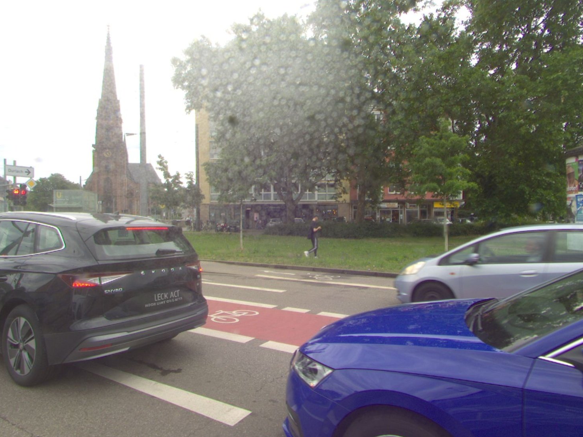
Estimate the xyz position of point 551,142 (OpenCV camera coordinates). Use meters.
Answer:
(15.21, -4.31, 23.41)

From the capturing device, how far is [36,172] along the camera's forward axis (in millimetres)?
21670

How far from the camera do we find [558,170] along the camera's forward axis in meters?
23.7

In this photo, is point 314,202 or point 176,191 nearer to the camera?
point 176,191

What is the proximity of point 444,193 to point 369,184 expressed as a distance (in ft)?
55.1

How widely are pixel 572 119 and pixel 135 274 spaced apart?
2230 centimetres

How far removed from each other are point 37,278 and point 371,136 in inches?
969

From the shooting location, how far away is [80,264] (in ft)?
11.3

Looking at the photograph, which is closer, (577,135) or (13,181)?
(577,135)

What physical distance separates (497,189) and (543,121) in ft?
22.1

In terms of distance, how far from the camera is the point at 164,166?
2801 centimetres

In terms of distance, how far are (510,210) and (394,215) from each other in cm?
3152

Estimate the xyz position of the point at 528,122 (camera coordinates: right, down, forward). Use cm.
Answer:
(1189, -462, 1998)

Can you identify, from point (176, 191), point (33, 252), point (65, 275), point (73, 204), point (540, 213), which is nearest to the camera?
point (65, 275)

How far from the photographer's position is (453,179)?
1379 cm

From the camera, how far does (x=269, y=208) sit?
5211 cm

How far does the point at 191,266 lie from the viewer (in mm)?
4341

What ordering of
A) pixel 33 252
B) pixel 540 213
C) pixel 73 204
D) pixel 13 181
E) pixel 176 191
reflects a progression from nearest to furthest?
pixel 33 252
pixel 540 213
pixel 176 191
pixel 73 204
pixel 13 181

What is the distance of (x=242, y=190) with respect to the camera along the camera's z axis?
59.3 ft

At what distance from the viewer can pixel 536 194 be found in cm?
2312

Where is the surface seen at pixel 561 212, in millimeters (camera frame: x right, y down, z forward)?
(15339, -355, 22705)

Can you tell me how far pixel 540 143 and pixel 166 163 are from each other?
24.6 m

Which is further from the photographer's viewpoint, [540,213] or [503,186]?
[503,186]
